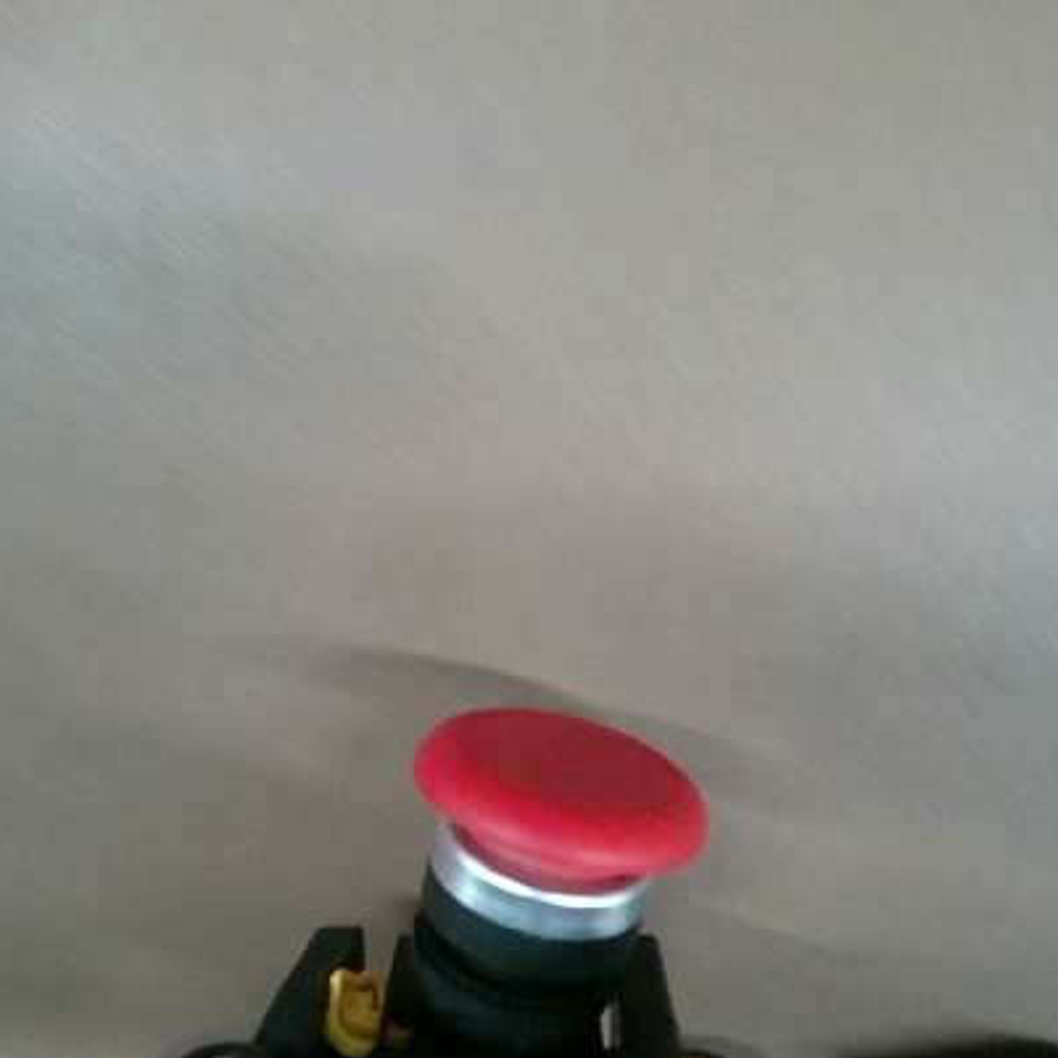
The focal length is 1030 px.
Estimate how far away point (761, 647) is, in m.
0.163
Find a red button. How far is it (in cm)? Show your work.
Position in the image: (568, 803)
Edges: (428, 796), (700, 796)
Apparent size = 700 - 428 = 272 px
True size ≈ 3.7 cm
Distance = focal length × true size / apparent size = 1030 × 3.7 / 272 = 14.0 cm
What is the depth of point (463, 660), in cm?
16.4
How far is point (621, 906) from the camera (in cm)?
12.9
